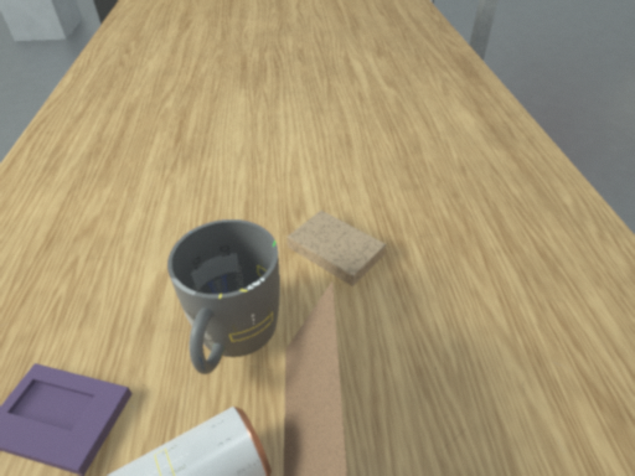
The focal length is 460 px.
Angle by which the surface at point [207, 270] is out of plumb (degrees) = 5
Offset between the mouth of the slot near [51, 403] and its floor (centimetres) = 0.5
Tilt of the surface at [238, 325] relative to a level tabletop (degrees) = 87
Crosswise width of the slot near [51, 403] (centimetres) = 2.8
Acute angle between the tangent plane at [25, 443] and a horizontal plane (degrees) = 0
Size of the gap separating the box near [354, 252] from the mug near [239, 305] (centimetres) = 6.1
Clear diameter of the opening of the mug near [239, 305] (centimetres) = 7.7
